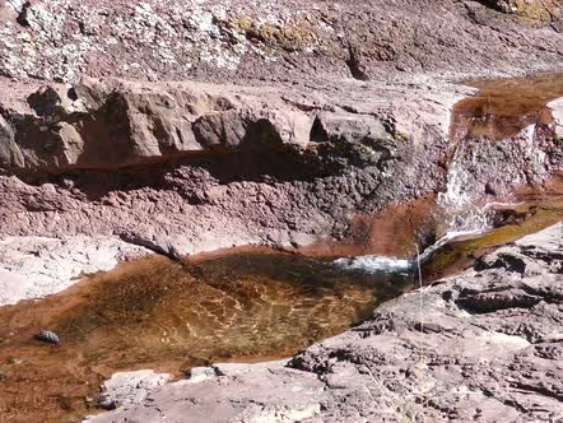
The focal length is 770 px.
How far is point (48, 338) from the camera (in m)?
6.254
